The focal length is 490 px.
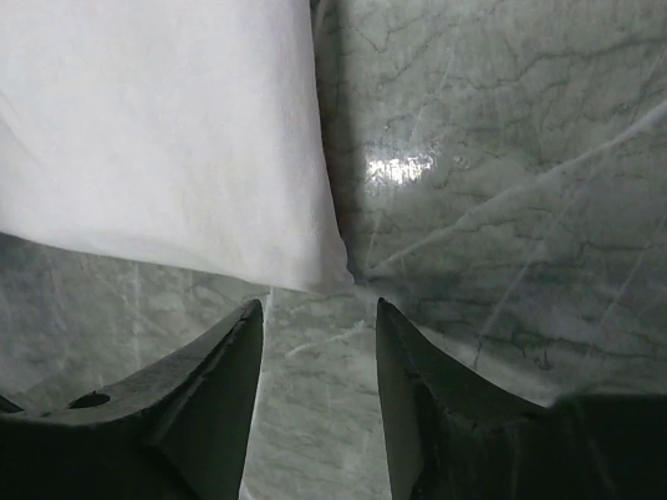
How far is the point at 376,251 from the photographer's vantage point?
0.15 meters

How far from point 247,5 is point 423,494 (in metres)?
0.11

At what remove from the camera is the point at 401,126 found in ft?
0.42

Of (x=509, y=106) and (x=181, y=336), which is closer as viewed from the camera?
(x=509, y=106)

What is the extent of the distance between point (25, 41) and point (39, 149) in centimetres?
4.2

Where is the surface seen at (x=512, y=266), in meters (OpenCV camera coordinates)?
(0.047, 0.004, 0.127)

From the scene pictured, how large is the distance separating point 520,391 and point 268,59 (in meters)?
0.12

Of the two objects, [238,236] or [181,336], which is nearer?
[238,236]

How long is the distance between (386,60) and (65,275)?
0.778 feet

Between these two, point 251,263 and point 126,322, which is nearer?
point 251,263

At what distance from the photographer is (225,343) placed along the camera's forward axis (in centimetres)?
10.7

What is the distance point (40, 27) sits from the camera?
16.1cm

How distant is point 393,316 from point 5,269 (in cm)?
30.9

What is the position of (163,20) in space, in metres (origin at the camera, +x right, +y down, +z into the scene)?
(-0.047, -0.063, 0.134)

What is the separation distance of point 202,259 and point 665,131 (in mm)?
136

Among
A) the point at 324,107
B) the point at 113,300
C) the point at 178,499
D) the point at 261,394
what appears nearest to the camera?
the point at 178,499

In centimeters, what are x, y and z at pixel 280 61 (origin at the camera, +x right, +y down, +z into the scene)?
(-1.3, -4.7, 12.2)

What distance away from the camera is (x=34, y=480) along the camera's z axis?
0.04 meters

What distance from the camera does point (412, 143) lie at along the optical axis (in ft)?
0.42

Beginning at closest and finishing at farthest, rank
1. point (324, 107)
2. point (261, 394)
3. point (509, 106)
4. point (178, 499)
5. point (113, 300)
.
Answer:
point (178, 499)
point (509, 106)
point (324, 107)
point (261, 394)
point (113, 300)

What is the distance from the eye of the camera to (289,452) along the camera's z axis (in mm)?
226

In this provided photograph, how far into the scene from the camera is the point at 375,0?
11.8 centimetres

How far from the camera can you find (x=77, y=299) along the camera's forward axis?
0.28 m
